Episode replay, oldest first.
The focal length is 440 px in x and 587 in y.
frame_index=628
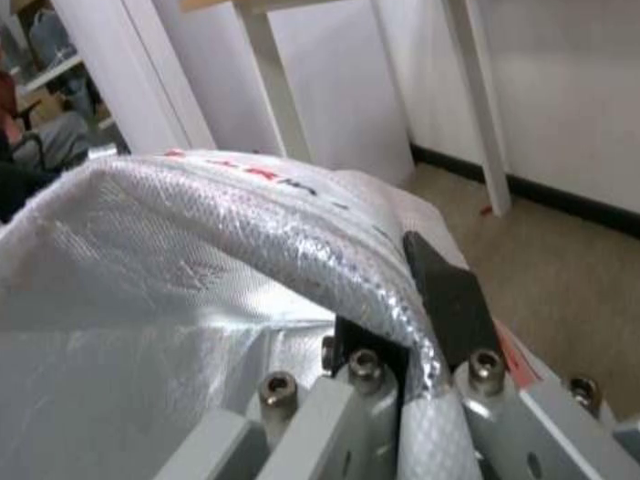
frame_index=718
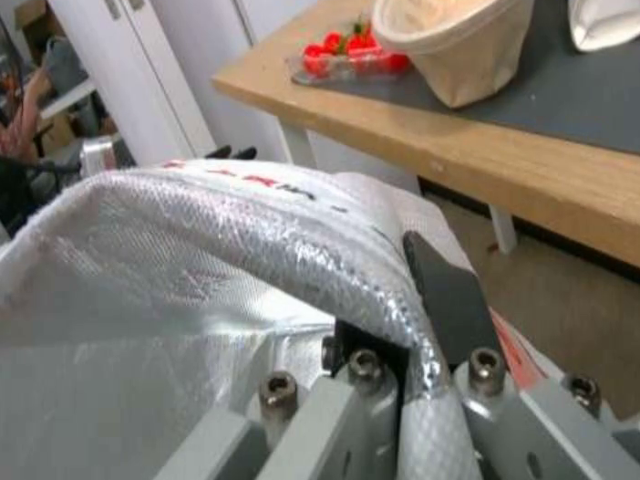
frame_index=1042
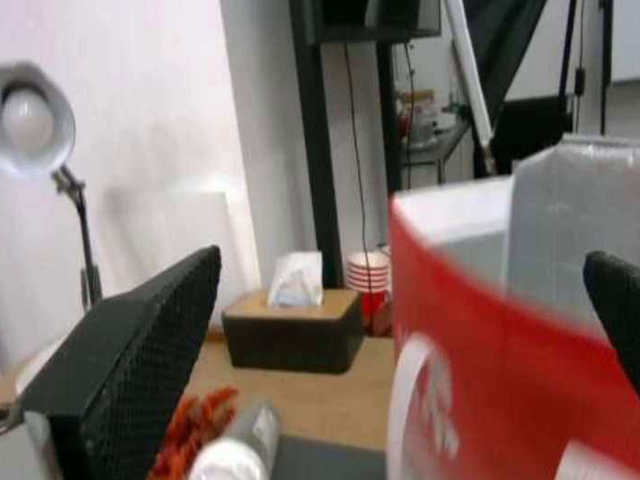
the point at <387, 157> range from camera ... 1363 mm
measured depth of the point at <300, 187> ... 987 mm
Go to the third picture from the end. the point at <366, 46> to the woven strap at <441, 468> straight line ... 1474 mm
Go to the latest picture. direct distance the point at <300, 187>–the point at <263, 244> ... 161 mm
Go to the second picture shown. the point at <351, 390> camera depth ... 87 mm
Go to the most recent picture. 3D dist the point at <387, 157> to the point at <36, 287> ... 982 mm
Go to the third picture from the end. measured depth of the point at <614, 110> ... 871 mm
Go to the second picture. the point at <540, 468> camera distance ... 77 mm
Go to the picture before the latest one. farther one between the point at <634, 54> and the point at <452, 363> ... the point at <634, 54>
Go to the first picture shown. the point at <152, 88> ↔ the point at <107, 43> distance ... 125 mm
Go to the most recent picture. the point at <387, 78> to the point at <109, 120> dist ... 748 mm
